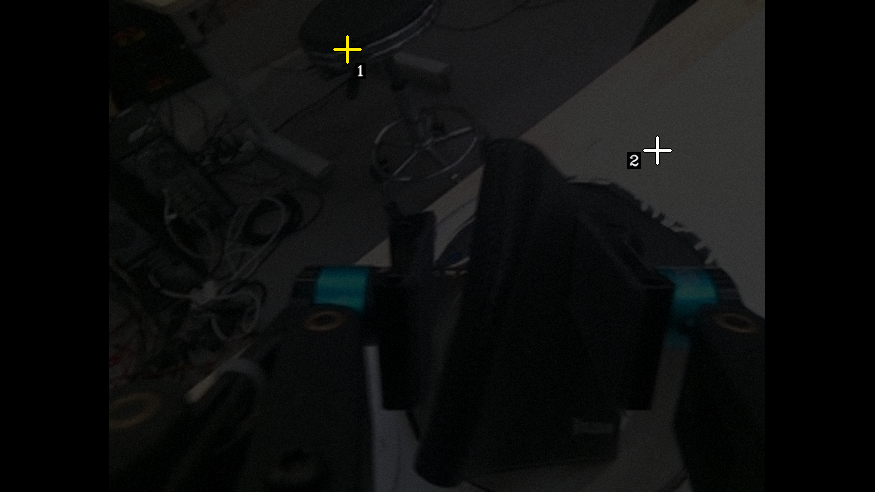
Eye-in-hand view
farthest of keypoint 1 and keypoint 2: Keypoint 1
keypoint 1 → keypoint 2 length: 28.8 inches
